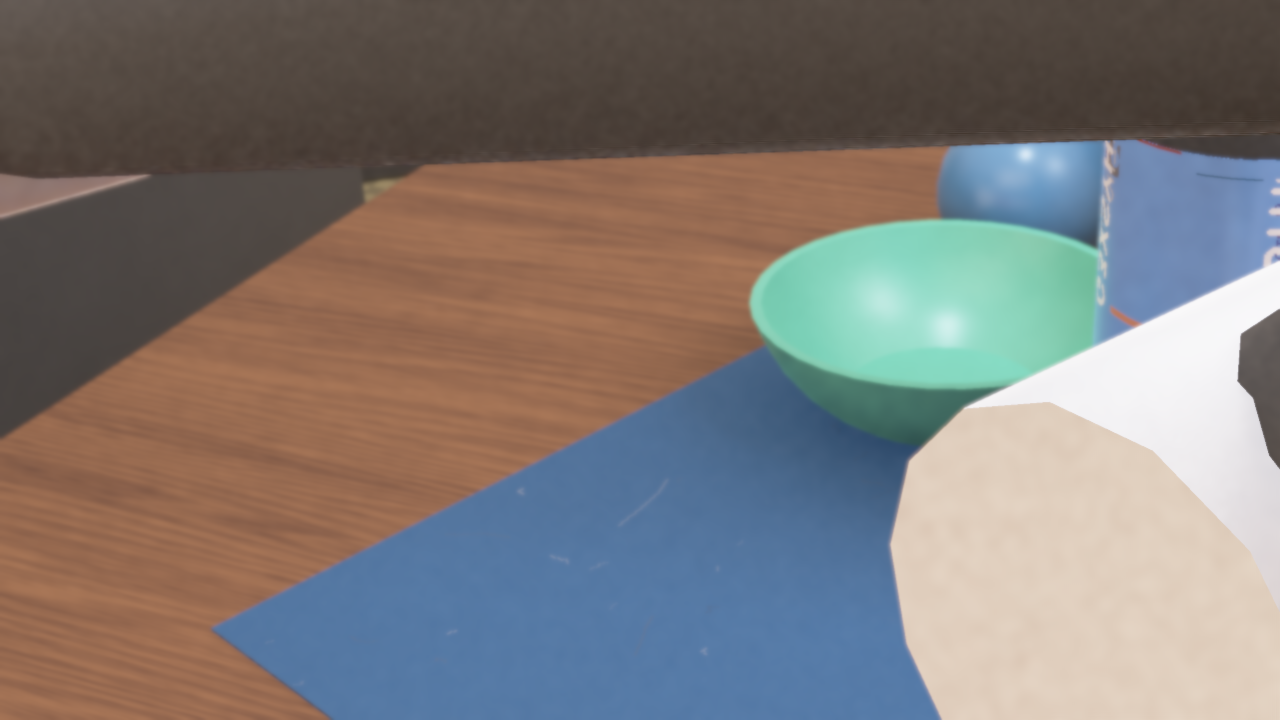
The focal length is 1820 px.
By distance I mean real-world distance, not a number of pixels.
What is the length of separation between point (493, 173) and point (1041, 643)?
0.514m

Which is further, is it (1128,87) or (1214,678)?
(1214,678)

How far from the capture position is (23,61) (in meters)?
0.275

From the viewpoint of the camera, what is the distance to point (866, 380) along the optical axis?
1.512ft

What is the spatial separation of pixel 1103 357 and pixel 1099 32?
0.204 feet

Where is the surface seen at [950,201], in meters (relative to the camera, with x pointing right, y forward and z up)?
(0.097, 0.569, 0.050)

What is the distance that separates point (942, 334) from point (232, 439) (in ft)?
0.692

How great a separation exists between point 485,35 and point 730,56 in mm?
34

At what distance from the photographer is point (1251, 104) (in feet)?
0.520

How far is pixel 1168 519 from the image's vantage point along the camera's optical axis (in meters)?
0.188

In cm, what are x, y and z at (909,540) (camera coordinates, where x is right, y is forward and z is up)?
(3.3, 22.5, -2.2)

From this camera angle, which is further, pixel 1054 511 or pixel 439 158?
pixel 439 158

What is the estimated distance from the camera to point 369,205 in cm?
68.2

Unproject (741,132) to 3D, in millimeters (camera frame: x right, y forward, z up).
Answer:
(11, 199, 25)

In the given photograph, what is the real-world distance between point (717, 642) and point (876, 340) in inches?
5.76

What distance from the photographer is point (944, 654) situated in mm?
227

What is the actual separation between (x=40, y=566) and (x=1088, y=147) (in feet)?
1.077

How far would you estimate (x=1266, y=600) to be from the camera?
0.181 m

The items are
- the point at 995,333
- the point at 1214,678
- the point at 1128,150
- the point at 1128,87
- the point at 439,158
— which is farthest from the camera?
the point at 995,333

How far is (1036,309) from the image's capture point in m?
0.532

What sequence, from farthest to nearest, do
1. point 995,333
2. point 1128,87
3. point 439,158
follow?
1. point 995,333
2. point 439,158
3. point 1128,87

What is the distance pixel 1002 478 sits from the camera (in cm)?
20.7

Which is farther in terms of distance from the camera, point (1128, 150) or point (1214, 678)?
point (1128, 150)
